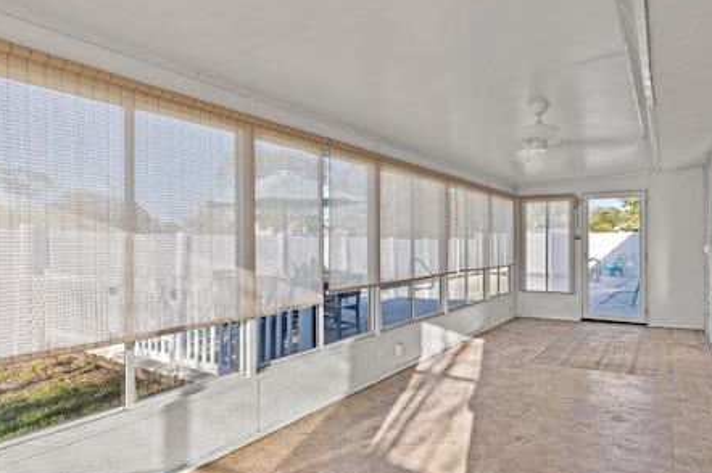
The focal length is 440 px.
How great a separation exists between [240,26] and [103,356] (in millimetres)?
1857

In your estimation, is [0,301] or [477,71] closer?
[0,301]

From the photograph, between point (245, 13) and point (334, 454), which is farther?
point (334, 454)

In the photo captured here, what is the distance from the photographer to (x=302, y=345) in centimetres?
361

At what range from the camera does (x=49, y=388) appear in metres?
2.33

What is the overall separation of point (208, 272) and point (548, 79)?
2.39m

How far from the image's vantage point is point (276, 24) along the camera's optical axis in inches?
83.2

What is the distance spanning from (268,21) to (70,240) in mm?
1363

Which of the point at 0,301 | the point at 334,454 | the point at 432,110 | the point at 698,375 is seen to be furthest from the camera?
the point at 698,375

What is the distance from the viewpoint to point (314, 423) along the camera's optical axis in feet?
10.7

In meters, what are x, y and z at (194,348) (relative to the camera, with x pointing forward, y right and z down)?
(2.83, -1.00, 0.71)

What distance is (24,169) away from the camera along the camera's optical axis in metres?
2.02

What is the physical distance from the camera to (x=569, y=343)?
5506 mm

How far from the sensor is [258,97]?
3122mm

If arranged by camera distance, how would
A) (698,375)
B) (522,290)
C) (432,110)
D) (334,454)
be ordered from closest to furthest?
(334,454) → (432,110) → (698,375) → (522,290)

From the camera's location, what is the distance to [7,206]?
197 centimetres

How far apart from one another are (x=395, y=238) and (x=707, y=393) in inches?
121

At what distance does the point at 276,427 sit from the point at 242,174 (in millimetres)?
1789

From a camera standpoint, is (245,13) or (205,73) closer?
(245,13)

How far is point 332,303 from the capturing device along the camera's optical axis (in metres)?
4.19

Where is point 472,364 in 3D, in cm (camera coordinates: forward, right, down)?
(472, 131, 143)

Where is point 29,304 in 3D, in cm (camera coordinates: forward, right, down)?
(203, -140, 30)

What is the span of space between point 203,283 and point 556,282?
20.6 feet
